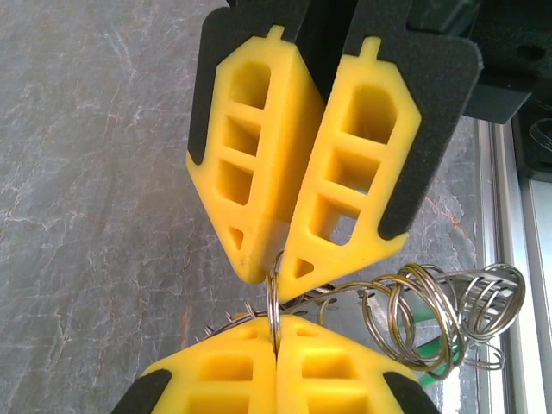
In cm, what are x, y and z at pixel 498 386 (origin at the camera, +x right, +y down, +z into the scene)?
(13.6, 10.7, 20.1)

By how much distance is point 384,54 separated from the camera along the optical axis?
6.7 centimetres

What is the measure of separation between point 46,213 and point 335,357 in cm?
31.0

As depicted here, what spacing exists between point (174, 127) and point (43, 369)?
9.11 inches

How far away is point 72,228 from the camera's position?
28.5 cm

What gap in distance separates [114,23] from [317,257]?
52.6 cm

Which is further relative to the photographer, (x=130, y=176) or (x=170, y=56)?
(x=170, y=56)

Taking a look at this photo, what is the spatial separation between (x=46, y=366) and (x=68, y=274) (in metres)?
0.066

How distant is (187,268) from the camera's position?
0.258 m

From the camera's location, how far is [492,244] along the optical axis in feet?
0.832

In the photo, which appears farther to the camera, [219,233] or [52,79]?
[52,79]

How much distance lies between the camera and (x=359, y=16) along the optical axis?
6.8 centimetres

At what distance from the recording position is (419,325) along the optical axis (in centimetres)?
22.3

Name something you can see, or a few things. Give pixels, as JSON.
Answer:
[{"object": "green key", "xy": [429, 352]}, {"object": "keyring", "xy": [273, 297]}]

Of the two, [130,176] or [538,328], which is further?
[130,176]

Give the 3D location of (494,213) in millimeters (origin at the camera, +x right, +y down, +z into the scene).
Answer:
(178, 5, 268)

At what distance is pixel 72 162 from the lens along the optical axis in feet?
1.076

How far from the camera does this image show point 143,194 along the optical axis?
0.300 m
